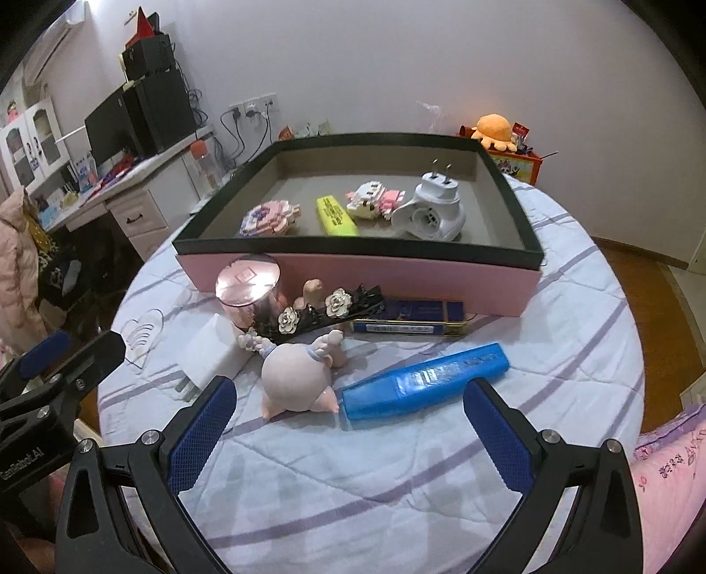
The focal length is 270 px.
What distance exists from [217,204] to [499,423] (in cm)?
28.9

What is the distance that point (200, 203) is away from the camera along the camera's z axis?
102.8cm

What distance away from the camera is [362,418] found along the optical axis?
0.140m

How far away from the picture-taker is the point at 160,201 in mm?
818

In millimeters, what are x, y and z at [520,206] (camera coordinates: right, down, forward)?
(133, -73, 170)

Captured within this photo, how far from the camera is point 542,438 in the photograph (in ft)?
0.198

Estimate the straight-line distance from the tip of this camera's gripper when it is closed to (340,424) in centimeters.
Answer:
3.8

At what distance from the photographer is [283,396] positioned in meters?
0.139

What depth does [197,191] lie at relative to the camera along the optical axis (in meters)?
1.027

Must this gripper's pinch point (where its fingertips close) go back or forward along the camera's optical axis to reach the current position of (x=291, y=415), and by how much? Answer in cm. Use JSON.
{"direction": "forward", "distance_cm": 2.3}

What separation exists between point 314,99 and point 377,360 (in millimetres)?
1191

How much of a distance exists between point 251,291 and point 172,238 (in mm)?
256

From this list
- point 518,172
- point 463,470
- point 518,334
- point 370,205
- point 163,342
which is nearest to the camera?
point 463,470

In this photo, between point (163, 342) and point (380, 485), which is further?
point (163, 342)

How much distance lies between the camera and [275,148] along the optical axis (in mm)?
333

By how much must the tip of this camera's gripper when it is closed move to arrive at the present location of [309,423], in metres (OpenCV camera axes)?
(-0.023, 0.034, 0.019)

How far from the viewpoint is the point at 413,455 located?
0.129 m

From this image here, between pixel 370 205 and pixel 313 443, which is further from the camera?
pixel 370 205

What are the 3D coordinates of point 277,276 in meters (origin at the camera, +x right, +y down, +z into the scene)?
(-0.044, -0.016, 0.167)

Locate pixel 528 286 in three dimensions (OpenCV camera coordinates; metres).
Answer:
(0.121, -0.010, 0.154)

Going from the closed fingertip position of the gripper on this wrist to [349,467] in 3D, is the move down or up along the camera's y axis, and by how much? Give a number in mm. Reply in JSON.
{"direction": "down", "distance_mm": 53}

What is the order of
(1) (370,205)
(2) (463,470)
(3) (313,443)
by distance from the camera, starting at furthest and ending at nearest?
(1) (370,205)
(3) (313,443)
(2) (463,470)

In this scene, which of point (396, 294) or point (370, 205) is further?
point (370, 205)

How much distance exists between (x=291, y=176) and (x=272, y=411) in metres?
0.327

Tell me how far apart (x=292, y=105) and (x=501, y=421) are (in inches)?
51.03

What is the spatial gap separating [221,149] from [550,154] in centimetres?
162.4

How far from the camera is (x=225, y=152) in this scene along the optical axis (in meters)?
1.133
